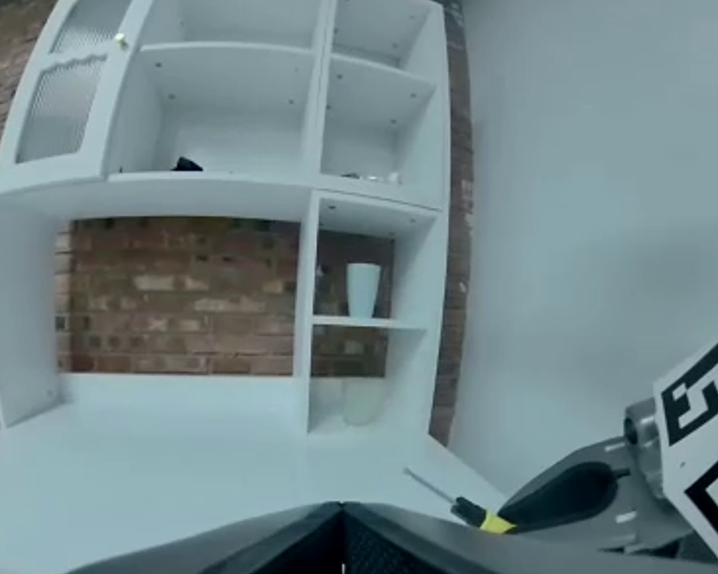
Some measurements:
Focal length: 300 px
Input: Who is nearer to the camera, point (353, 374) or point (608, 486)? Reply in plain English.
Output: For point (353, 374) versus point (608, 486), closer to the camera is point (608, 486).
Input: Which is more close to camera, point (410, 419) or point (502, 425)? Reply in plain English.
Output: Point (410, 419) and point (502, 425) differ in depth, and the closer of them is point (410, 419).
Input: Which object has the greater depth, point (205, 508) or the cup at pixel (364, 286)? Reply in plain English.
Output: Of point (205, 508) and the cup at pixel (364, 286), the camera is farther from the cup at pixel (364, 286).
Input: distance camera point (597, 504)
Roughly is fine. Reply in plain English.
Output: The estimated depth of point (597, 504) from the camera is 14 centimetres.
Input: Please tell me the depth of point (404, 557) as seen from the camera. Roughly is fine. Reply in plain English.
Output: In camera coordinates, point (404, 557) has a depth of 6 centimetres.
